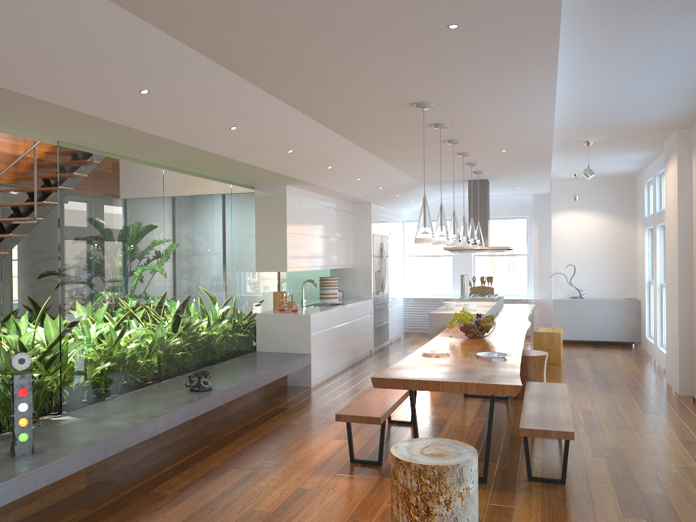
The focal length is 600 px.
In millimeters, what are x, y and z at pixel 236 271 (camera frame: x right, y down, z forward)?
(-1208, 114, 6513)

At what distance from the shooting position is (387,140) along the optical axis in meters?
5.60

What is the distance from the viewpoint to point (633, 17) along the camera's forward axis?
322cm

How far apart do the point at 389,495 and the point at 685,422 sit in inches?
120

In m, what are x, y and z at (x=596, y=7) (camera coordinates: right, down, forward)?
(1.27, -1.30, 3.08)

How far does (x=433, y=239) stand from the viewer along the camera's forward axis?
424cm

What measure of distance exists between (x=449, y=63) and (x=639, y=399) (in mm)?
4262

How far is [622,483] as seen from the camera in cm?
379

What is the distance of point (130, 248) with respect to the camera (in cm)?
486

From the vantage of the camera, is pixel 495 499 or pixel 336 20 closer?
pixel 336 20

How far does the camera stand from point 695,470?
4015 mm

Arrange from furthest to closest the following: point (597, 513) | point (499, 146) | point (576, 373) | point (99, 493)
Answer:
point (576, 373) > point (499, 146) > point (99, 493) > point (597, 513)

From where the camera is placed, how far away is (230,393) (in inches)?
197

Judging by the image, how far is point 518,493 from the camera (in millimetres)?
3642

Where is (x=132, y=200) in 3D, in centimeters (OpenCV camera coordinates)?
(-175, -49, 488)

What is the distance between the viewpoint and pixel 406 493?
3066 millimetres

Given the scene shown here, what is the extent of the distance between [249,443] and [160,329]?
4.30 ft

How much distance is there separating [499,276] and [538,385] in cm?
639

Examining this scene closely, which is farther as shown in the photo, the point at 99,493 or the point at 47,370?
the point at 47,370

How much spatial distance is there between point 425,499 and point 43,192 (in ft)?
17.1

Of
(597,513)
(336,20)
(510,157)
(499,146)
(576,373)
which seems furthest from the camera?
(576,373)

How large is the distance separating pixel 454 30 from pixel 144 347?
3.56 meters
